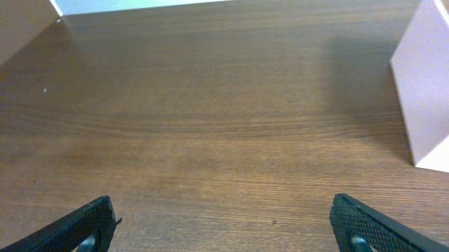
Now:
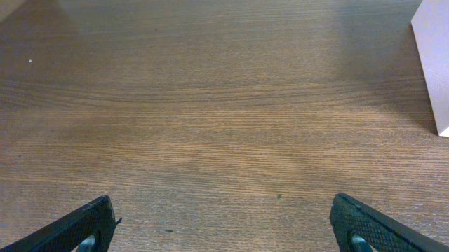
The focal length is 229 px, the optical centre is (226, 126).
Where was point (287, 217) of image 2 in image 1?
[281, 242]
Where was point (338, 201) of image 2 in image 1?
on the gripper
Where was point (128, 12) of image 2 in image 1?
[136, 45]
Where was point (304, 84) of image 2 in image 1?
[296, 117]
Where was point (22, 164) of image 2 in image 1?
[36, 190]
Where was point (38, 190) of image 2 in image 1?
[52, 215]
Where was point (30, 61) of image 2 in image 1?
[45, 90]
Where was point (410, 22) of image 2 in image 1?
[389, 61]
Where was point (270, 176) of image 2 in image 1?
[266, 203]
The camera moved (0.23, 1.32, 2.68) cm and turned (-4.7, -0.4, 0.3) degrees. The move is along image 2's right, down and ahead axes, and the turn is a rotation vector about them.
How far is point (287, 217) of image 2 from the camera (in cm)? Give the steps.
In image 1: (281, 242)
Lens distortion: small
Without the rotation = (281, 242) rotated by (4.7, 0.4, -0.3) degrees = (281, 219)
Disparity in x = 281 − 287 = -6 px, too small to triangulate
Depth ≈ 18.8 cm
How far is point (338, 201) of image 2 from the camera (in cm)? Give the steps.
In image 1: it moves with the camera, so can't triangulate
Depth ≈ 9.0 cm
